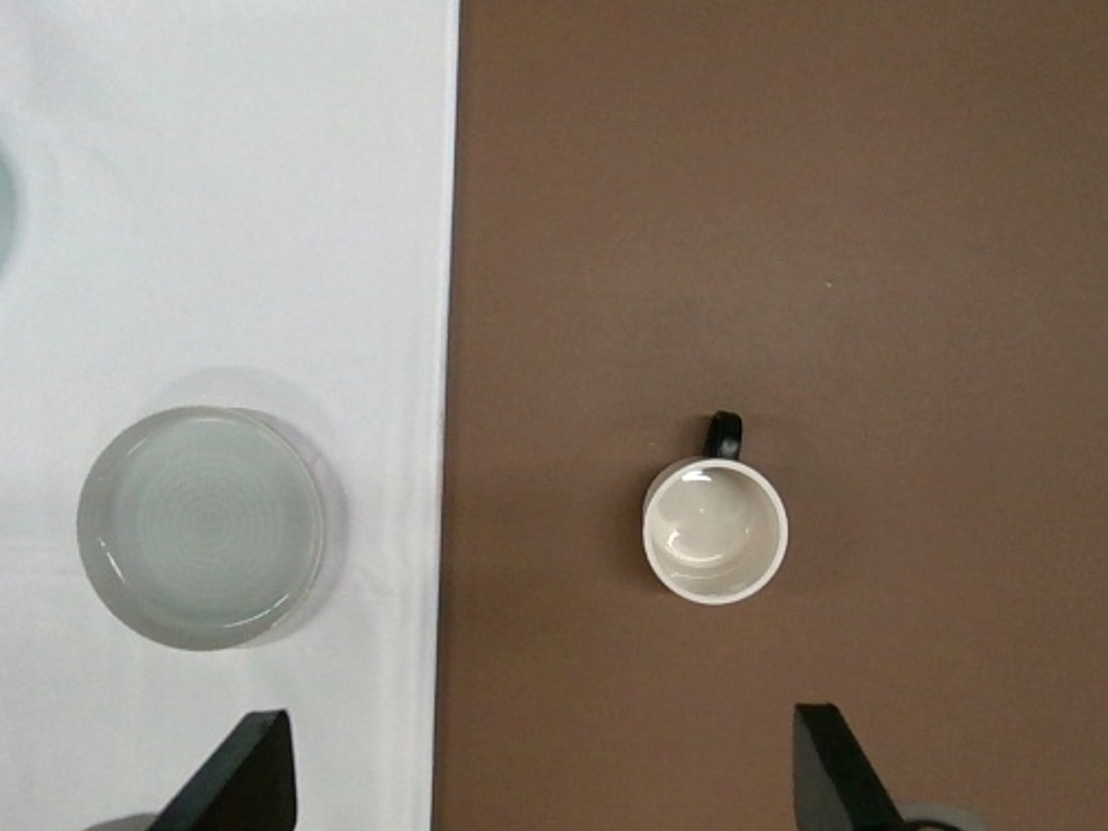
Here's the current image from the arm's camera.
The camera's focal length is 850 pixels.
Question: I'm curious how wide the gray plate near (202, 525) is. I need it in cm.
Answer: 19.2

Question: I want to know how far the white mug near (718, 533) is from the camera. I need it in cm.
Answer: 62.6

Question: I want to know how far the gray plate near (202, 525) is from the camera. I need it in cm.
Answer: 63.4

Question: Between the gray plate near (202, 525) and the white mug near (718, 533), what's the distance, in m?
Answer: 0.385

